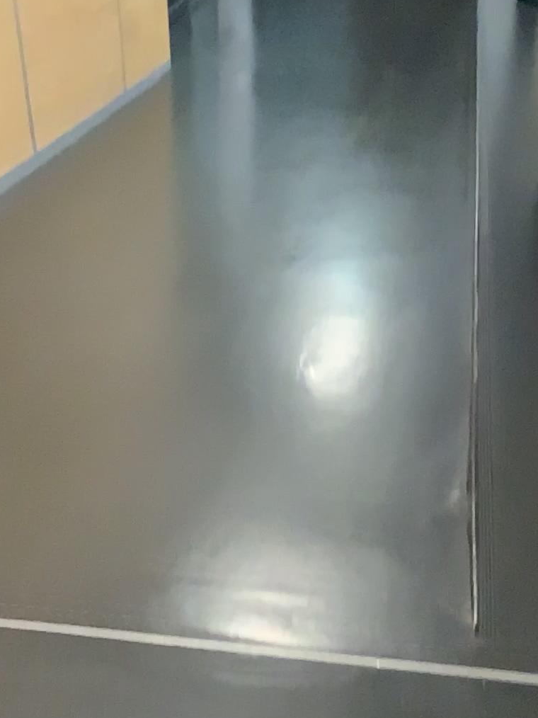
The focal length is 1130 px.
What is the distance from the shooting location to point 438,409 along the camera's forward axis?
9.51 ft

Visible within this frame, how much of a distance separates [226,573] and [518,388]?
1033 mm

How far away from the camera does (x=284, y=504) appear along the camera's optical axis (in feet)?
8.11

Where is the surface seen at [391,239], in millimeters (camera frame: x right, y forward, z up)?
(447, 4226, 436)

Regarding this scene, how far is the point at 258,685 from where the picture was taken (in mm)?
1924

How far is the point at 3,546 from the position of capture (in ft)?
7.60

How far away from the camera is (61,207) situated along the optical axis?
4752mm

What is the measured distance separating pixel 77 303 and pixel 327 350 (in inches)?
35.6

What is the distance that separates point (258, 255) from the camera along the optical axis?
409 centimetres

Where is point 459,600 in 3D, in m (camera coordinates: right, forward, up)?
(0.36, 2.13, -0.46)

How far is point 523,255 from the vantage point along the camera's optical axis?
12.0ft

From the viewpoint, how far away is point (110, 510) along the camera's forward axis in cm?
246

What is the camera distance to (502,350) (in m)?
3.10

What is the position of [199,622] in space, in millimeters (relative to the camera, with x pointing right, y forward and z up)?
(-129, 2081, -493)
